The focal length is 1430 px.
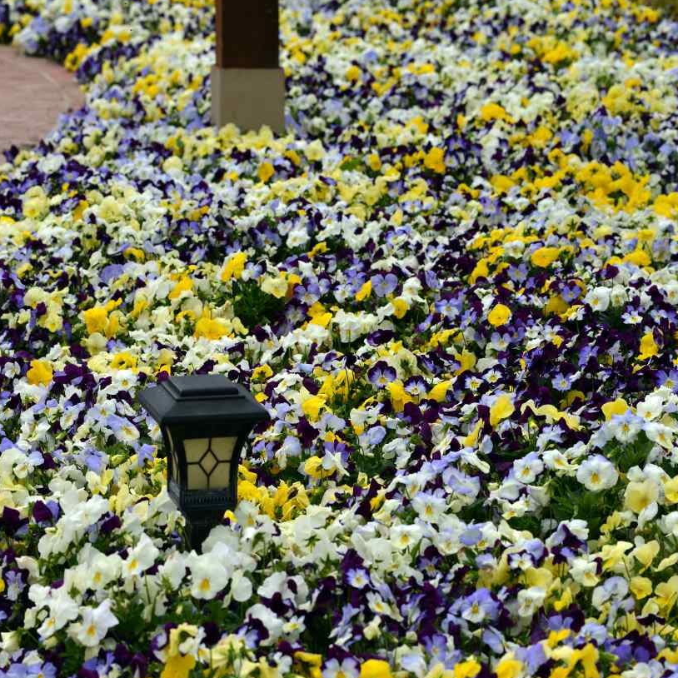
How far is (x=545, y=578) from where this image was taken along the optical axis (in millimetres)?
3508

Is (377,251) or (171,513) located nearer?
(171,513)

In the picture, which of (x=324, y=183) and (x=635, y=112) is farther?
(x=635, y=112)

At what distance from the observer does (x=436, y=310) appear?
18.1 feet

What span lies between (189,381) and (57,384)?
119 centimetres

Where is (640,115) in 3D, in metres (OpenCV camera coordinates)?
(1.83, -1.36, 8.66)

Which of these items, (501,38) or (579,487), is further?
(501,38)

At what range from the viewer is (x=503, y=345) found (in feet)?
17.2

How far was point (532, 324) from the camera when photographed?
5.41 meters

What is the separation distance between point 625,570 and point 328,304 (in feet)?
8.37

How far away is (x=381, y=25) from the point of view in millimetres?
11637

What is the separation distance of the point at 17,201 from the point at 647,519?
4.51 metres

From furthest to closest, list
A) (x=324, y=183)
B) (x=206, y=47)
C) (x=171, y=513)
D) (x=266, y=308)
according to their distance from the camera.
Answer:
1. (x=206, y=47)
2. (x=324, y=183)
3. (x=266, y=308)
4. (x=171, y=513)

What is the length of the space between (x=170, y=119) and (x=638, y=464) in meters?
5.56

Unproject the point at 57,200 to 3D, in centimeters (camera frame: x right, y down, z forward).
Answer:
(-139, -69, 704)

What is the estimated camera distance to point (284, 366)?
5207 millimetres

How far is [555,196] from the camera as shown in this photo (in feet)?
23.4

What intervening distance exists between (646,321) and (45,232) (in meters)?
2.74

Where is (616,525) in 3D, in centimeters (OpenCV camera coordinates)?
(73, 49, 377)

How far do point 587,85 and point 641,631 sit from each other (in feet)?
21.0

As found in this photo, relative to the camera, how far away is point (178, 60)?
33.4 feet

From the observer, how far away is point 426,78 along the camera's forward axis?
31.2 ft

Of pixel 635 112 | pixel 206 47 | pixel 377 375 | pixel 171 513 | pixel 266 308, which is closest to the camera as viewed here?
pixel 171 513
